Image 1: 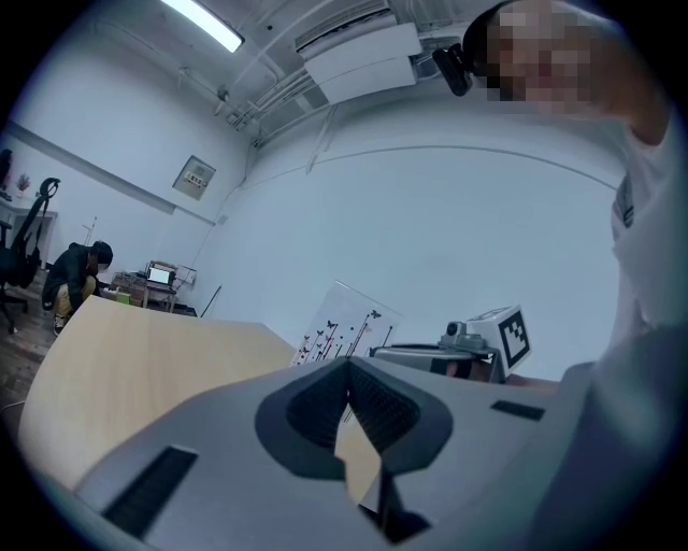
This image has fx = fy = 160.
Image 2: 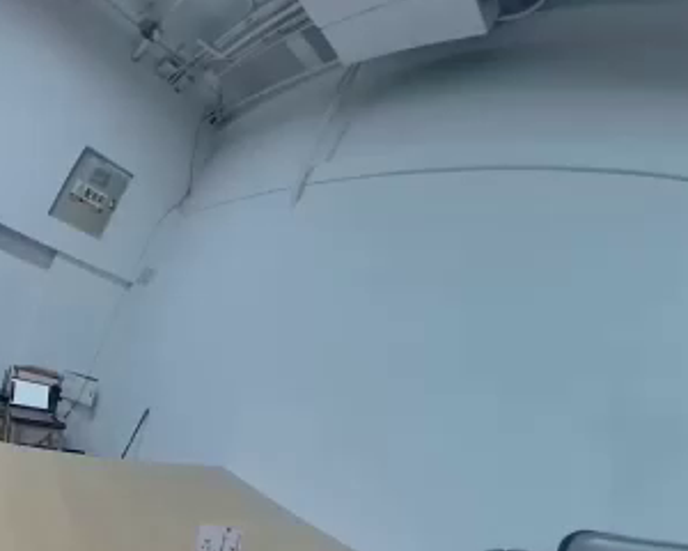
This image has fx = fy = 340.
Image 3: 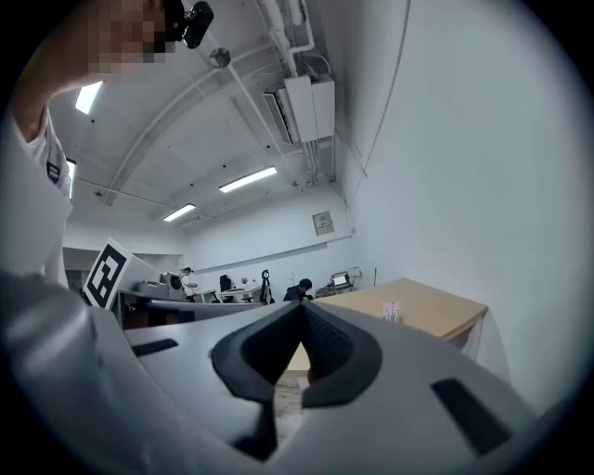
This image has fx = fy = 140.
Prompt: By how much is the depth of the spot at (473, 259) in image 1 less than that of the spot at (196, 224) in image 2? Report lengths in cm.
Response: 212.7 centimetres.

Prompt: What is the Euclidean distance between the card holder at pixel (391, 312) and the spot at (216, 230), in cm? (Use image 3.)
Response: 471.4 centimetres.

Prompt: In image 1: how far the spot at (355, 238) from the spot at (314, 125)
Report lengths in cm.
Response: 179.3 centimetres.

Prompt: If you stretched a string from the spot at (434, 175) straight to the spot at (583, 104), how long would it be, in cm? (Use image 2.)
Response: 64.1 centimetres.

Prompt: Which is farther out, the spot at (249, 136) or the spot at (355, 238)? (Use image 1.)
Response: The spot at (249, 136).

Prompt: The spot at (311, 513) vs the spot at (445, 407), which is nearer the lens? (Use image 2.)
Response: The spot at (445, 407).

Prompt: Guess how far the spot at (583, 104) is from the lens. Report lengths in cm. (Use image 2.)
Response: 112.1 centimetres.

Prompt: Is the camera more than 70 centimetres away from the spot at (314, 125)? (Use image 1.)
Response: Yes.

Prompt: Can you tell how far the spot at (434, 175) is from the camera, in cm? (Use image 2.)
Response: 134.0 centimetres.

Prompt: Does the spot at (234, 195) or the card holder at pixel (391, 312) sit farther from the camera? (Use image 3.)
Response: The spot at (234, 195).

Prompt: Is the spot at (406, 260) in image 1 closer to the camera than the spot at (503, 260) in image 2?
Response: Yes.

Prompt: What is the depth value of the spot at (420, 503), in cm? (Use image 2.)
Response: 81.2 centimetres.

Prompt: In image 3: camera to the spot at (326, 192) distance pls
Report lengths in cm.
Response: 344.0 centimetres.

